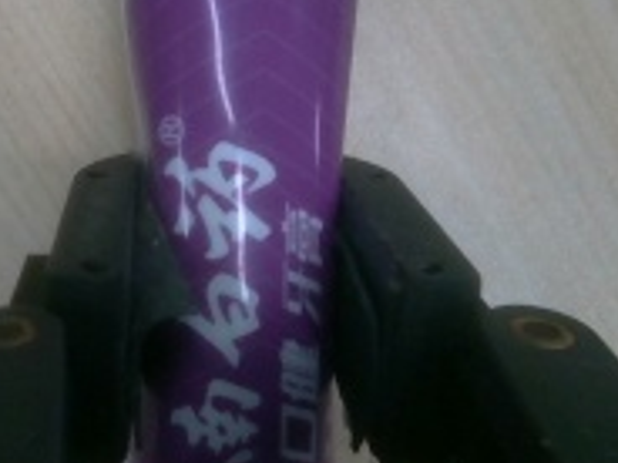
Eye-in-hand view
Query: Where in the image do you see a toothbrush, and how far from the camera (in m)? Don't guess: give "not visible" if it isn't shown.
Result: not visible
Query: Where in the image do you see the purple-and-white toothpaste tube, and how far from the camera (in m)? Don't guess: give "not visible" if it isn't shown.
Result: (240, 48), 0.079 m
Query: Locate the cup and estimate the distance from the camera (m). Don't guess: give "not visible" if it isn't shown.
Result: not visible
